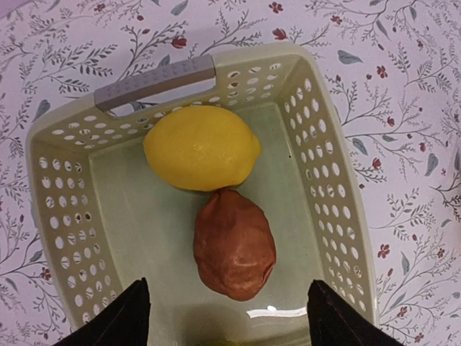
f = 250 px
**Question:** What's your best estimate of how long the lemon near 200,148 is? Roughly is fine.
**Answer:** 9 centimeters

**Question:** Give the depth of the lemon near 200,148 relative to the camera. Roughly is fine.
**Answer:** 16 centimeters

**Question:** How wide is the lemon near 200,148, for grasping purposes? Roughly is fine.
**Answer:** 6 centimeters

